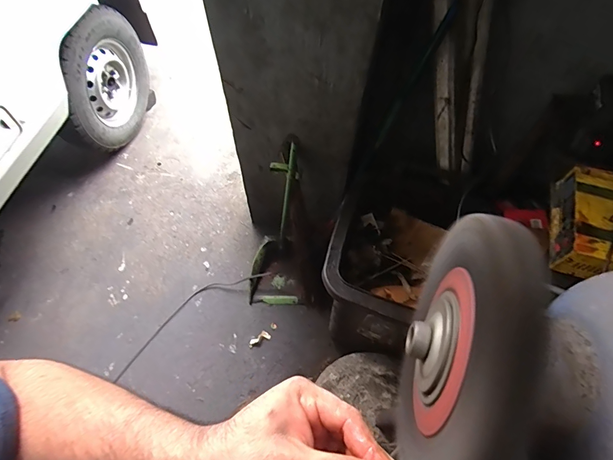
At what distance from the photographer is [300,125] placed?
1039 mm

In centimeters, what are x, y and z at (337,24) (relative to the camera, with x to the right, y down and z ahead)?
(5.9, -40.8, 74.4)

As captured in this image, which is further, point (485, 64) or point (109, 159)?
point (109, 159)

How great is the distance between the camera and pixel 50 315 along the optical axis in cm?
161.9

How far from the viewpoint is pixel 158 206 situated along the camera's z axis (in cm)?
190.0

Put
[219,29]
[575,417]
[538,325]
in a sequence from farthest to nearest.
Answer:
[219,29], [575,417], [538,325]

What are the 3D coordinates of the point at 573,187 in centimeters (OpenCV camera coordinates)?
(45.8, -7.4, 67.7)

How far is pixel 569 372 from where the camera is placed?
6.93 inches

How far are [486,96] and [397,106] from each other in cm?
21.4

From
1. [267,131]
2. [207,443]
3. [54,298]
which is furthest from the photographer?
[54,298]

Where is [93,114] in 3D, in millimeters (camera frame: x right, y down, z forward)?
(-1154, -625, 1928)

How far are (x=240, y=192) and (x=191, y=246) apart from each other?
0.39m

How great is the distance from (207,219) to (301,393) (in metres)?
1.70

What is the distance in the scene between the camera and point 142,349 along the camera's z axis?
1469 mm

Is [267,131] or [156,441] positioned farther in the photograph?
[267,131]

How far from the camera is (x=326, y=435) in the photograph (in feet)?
0.85

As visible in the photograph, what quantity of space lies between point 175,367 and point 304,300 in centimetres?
55.2

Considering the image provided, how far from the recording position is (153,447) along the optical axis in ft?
0.80

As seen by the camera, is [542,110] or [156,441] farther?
[542,110]

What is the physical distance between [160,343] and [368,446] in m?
1.42

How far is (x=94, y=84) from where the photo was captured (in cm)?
195.6

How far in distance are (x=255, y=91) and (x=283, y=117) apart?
10.8cm

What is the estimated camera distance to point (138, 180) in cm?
216.0
